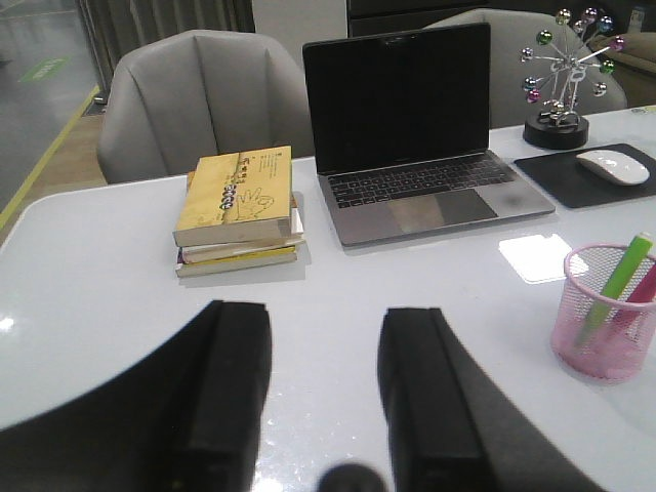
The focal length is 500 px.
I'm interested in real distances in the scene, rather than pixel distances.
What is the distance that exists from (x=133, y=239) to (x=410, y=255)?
39.5 cm

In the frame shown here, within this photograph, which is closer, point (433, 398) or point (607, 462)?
point (433, 398)

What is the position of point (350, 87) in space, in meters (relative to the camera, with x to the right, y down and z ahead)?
(0.033, -0.212, 0.786)

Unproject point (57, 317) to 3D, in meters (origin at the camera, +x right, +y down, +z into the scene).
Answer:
(-0.318, 0.110, 0.596)

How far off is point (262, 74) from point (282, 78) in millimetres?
47

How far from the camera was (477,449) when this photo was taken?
0.236 feet

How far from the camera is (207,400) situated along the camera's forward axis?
0.08 meters

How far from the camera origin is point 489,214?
0.70 m

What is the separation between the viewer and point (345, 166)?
0.83 metres

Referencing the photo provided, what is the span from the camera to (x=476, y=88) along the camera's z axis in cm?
82.2

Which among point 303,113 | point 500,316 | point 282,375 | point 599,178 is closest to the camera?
point 282,375

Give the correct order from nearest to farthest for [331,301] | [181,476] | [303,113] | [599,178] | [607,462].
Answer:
[181,476], [607,462], [331,301], [599,178], [303,113]

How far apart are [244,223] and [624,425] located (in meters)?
0.44

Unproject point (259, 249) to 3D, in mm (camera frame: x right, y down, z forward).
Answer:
(-89, 34, 646)

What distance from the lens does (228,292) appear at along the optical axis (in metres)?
0.61

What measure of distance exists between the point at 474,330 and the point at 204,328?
0.47 metres

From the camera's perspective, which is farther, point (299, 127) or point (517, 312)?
point (299, 127)

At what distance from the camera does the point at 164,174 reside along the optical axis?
3.642 ft

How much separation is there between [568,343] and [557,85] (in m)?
0.59

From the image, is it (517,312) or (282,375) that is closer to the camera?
(282,375)

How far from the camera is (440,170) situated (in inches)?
32.07

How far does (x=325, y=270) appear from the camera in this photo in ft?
2.08

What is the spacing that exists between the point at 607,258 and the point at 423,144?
0.41 meters
